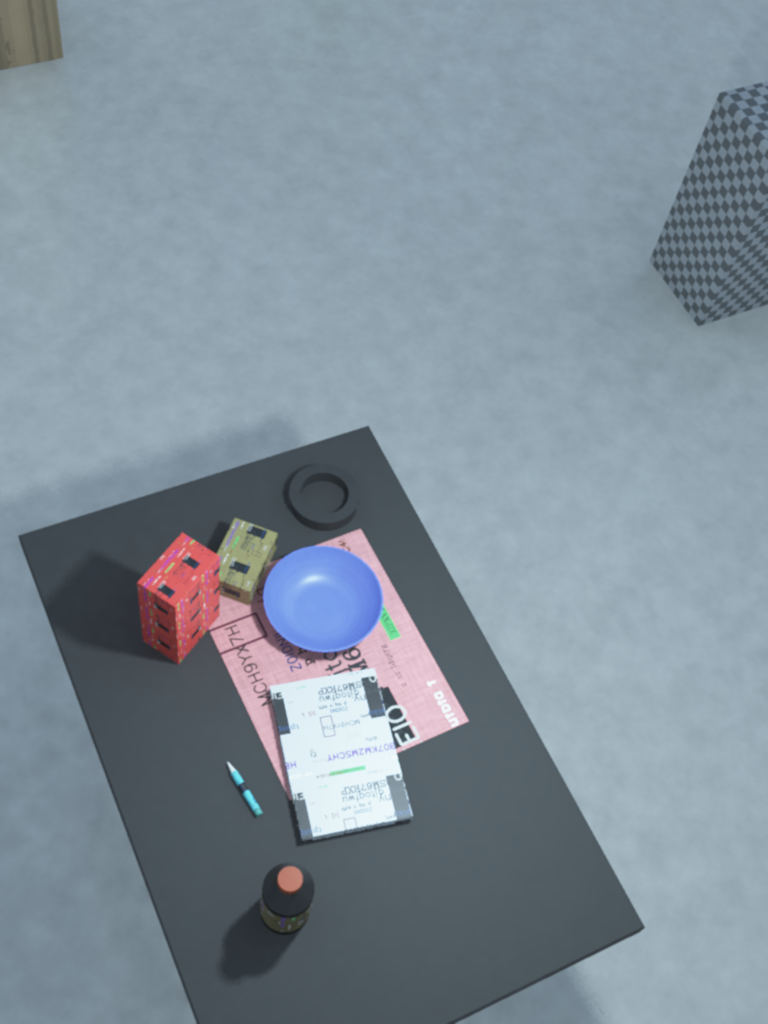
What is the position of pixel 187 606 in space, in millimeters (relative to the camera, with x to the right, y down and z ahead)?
(-265, 127, 1675)

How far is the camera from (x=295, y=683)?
1766 millimetres

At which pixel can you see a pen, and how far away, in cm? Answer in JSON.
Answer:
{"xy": [245, 791], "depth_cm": 168.3}

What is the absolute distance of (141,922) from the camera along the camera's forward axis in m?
2.196

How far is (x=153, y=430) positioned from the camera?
108.62 inches

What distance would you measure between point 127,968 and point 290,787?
0.689 meters

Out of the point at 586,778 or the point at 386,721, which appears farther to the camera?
the point at 586,778

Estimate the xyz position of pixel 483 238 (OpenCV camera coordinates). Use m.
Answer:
(0.255, -0.702, 3.194)

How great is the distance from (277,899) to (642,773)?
1.143 m

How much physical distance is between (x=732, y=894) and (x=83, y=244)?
2.068 metres

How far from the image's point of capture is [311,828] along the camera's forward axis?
1.657 metres

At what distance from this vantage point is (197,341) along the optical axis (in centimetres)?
290.7

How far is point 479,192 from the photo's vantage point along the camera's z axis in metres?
3.283

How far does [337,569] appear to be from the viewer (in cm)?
187.3

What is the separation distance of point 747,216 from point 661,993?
166.9cm

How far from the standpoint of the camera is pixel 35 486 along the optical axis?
8.686ft

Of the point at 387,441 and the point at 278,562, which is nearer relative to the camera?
the point at 278,562

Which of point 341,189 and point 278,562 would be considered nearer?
point 278,562
